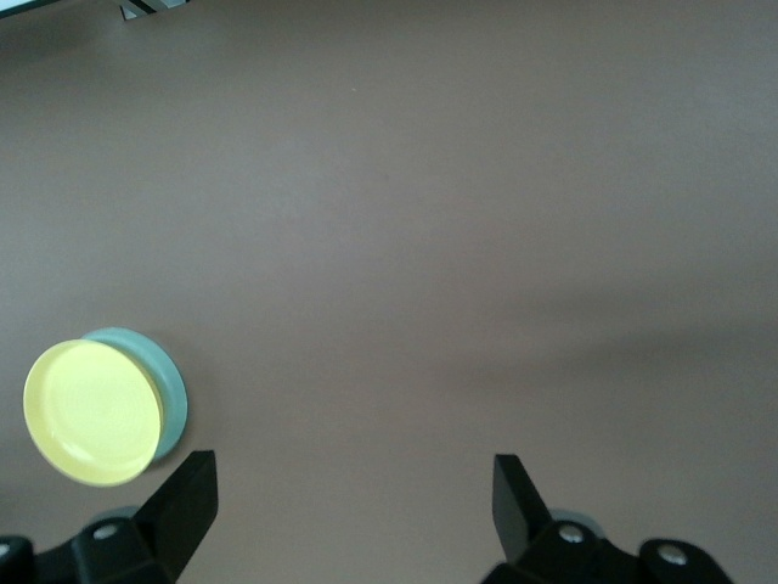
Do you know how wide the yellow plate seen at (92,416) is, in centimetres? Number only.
18.0
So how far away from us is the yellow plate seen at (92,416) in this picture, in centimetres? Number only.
58.9
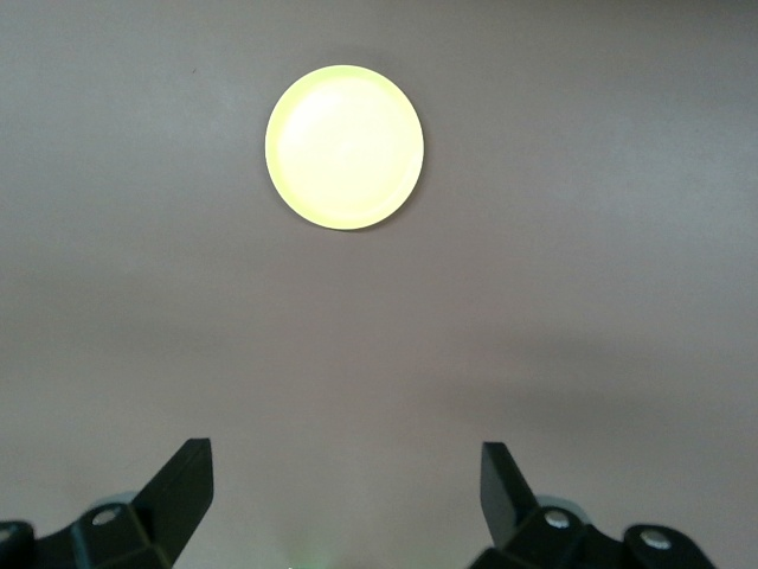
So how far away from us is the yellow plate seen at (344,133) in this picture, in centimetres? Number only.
54.3
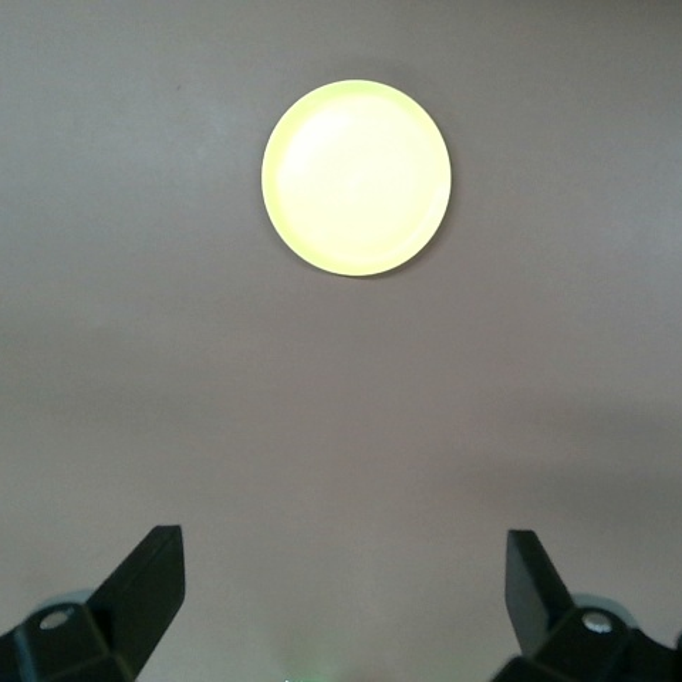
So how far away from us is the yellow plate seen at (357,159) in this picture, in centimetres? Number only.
54.7
